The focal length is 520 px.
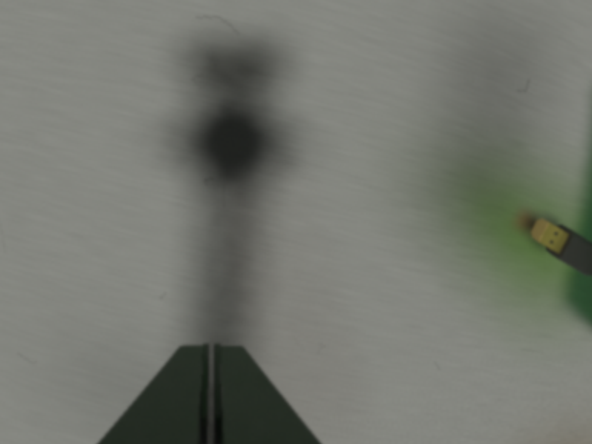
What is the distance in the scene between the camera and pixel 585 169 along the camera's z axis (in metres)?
0.183

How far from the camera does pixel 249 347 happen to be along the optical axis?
7.38 inches

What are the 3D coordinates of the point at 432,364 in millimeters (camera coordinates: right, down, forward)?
(56, 57, 200)

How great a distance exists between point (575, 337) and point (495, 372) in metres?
0.041

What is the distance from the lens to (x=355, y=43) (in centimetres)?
16.0

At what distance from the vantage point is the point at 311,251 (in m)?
0.179

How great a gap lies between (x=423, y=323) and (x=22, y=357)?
0.157 metres

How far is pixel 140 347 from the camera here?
0.183 m

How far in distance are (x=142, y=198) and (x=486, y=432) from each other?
18.2 centimetres

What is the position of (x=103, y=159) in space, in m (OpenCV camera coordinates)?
(-0.063, -0.021, 0.161)

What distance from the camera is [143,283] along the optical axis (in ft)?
0.575

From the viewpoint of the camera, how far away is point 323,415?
0.659 feet

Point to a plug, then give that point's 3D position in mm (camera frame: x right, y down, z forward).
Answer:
(569, 248), at (103, 11, 177)

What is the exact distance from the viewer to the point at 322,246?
0.179 m
